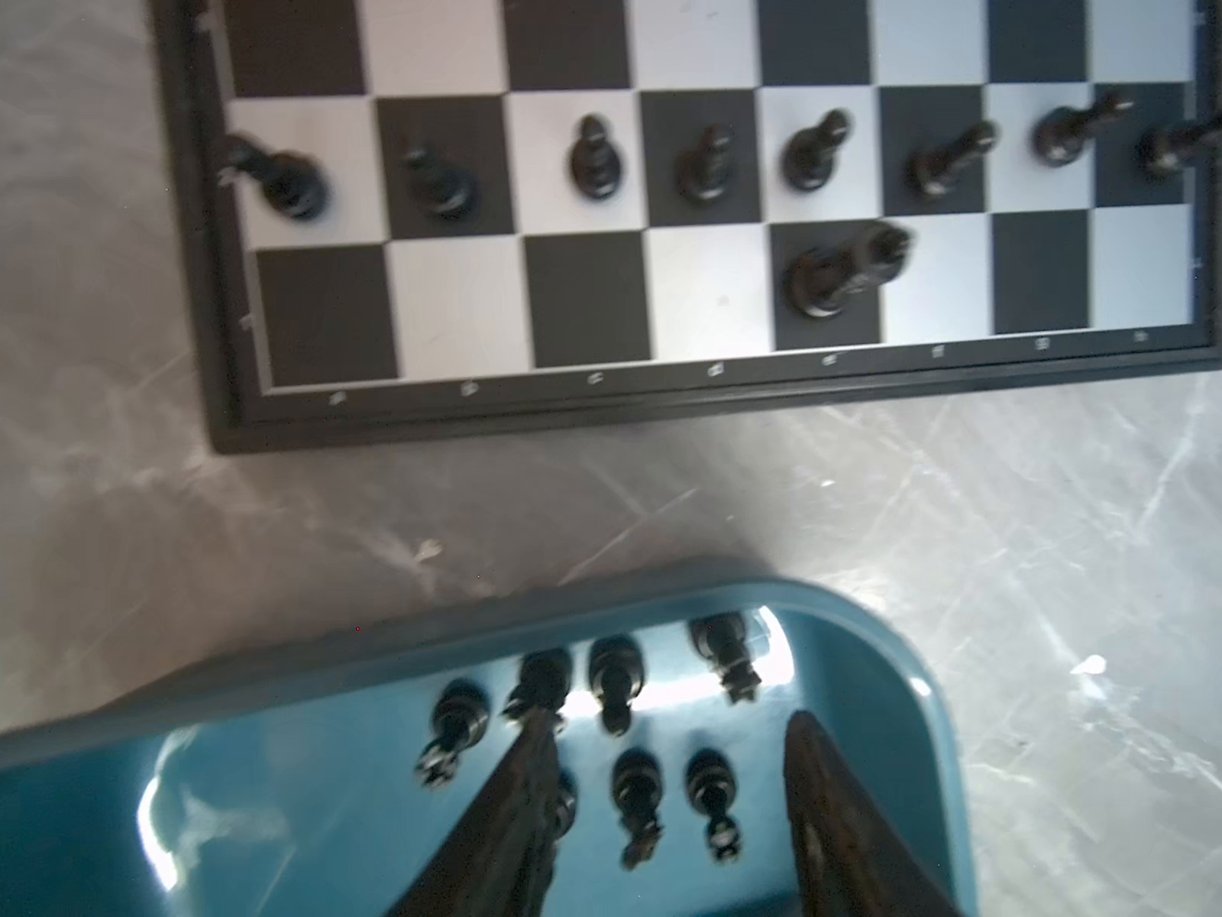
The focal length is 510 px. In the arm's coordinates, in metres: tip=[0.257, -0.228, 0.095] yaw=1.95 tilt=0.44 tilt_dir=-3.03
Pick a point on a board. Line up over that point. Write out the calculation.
Board: pixel (383, 319)
Going straight down, the gripper lands at: (638, 597)
Offset right in the picture ≈ -0.071 m
Offset up in the picture ≈ 0.083 m
Picture right, in the arm's axes = (cos(yaw), sin(yaw)) = (cos(1.95), sin(1.95)) = (-0.370, 0.929)
Picture up, in the arm's axes = (-sin(yaw), cos(yaw)) = (-0.929, -0.370)
Move = offset right · picture right + offset up · picture up = -0.071 · (-0.370, 0.929) + 0.083 · (-0.929, -0.370) = (-0.051, -0.097) m
Target = tip + move = (0.257, -0.228) + (-0.051, -0.097) = (0.206, -0.325) m
Length of the move = √((-0.051)² + (-0.097)²) = 0.110 m
Lined up before moving (within 0.02 m)? 0.110 ≥ 0.02, so no
